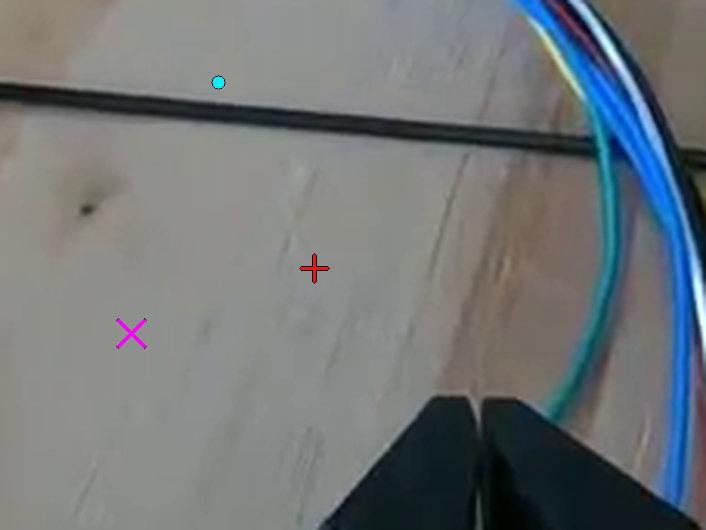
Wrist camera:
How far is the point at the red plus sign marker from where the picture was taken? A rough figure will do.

That's 8 inches.

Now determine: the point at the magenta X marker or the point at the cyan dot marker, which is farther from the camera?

The point at the cyan dot marker is farther.

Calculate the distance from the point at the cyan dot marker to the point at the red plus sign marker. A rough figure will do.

2 inches or so.

